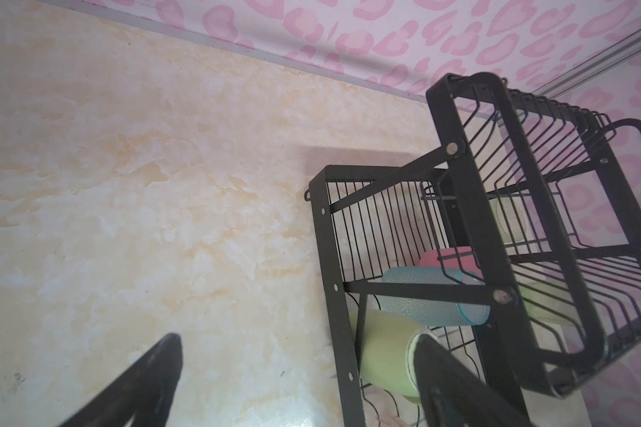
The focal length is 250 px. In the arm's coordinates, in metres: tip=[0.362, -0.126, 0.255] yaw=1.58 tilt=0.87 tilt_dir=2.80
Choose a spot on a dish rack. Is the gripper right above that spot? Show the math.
Dish rack: at (367, 219)
Going straight down, the gripper lands at: (218, 316)
Gap right in the picture ≈ 0.235 m
Gap up in the picture ≈ 0.142 m
Picture right, in the arm's axes = (cos(yaw), sin(yaw)) = (cos(1.58), sin(1.58)) = (-0.009, 1.000)
Picture up, in the arm's axes = (-sin(yaw), cos(yaw)) = (-1.000, -0.009)
Move = gap right × picture right + gap up × picture up = 0.235 × (-0.009, 1.000) + 0.142 × (-1.000, -0.009) = (-0.144, 0.234) m
Goal = tip + move = (0.362, -0.126) + (-0.144, 0.234) = (0.218, 0.108) m
Length of the move = √((-0.144)² + 0.234²) = 0.275 m
Lined up (within 0.02 m)? 0.275 ≥ 0.02, so no
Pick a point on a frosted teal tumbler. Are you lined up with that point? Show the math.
Frosted teal tumbler: at (433, 314)
Going straight down, the gripper lands at: (218, 316)
Gap right in the picture ≈ 0.241 m
Gap up in the picture ≈ 0.002 m
Picture right, in the arm's axes = (cos(yaw), sin(yaw)) = (cos(1.58), sin(1.58)) = (-0.009, 1.000)
Picture up, in the arm's axes = (-sin(yaw), cos(yaw)) = (-1.000, -0.009)
Move = gap right × picture right + gap up × picture up = 0.241 × (-0.009, 1.000) + 0.002 × (-1.000, -0.009) = (-0.004, 0.241) m
Goal = tip + move = (0.362, -0.126) + (-0.004, 0.241) = (0.358, 0.115) m
Length of the move = √((-0.004)² + 0.241²) = 0.241 m
Lined up (within 0.02 m)? 0.241 ≥ 0.02, so no
